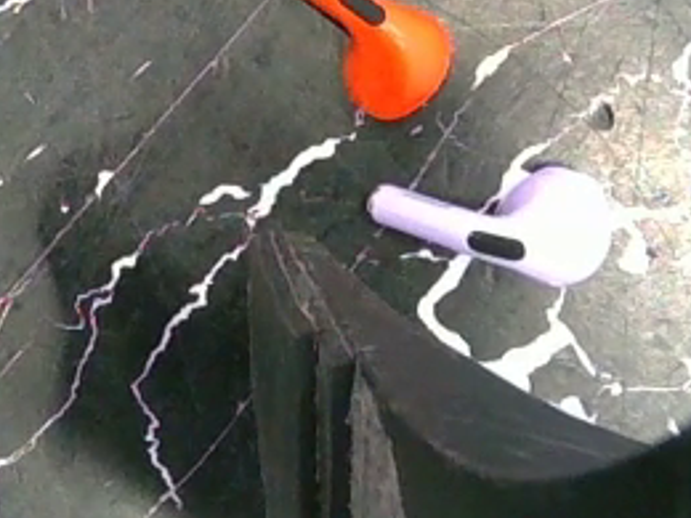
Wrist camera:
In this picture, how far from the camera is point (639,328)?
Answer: 0.162 metres.
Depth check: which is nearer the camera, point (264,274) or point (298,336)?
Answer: Point (298,336).
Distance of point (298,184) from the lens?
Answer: 0.164 metres.
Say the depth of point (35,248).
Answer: 0.169 metres.
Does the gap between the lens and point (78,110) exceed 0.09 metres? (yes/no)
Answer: Yes.
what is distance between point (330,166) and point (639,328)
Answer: 0.050 metres.
